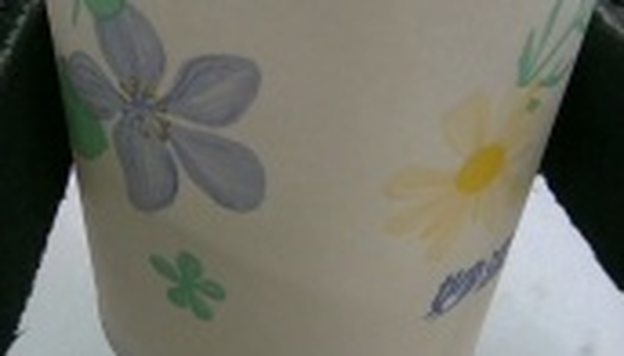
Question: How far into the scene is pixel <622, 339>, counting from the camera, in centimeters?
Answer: 21.4 centimeters

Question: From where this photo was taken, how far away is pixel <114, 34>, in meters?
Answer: 0.075 meters

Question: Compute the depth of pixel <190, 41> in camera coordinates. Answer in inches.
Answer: 2.8 inches

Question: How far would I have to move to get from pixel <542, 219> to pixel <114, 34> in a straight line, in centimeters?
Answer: 19.2 centimeters

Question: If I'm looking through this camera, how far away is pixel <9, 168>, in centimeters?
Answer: 8.2 centimeters

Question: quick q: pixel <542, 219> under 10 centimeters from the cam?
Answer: nope

